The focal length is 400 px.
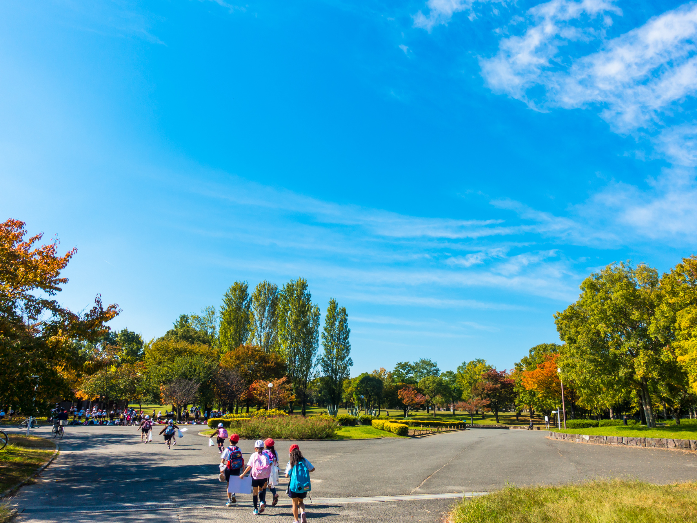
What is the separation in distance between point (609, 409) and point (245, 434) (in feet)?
157

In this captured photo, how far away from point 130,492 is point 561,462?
1590 cm

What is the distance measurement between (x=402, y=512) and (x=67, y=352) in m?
12.2

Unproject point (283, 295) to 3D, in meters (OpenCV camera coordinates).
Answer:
(-9.12, 4.89, 57.36)

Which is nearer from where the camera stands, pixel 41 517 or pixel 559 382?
pixel 41 517

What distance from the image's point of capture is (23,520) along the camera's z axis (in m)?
7.69

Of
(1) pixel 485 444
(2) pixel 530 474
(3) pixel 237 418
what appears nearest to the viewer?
(2) pixel 530 474

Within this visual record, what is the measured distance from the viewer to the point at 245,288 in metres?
60.4

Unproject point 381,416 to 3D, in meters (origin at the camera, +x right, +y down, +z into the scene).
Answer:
(5.00, 23.07, 59.25)

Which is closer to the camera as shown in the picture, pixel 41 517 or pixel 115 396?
pixel 41 517

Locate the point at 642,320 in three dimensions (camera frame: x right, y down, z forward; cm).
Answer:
(2362, 475, 3116)

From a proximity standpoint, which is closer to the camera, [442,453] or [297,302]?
[442,453]

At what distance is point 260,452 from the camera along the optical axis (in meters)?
8.86

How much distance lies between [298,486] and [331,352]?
48.8 meters

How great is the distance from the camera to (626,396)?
37639 millimetres

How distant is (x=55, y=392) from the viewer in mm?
12972

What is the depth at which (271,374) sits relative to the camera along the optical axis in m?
50.3

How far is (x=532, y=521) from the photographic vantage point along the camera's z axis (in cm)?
663

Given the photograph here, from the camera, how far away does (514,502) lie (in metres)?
8.03

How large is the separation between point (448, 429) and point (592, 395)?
1628 cm

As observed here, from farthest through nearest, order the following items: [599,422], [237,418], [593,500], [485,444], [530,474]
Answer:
1. [599,422]
2. [237,418]
3. [485,444]
4. [530,474]
5. [593,500]

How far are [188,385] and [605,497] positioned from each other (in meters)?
38.0

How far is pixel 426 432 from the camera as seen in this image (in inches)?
1485
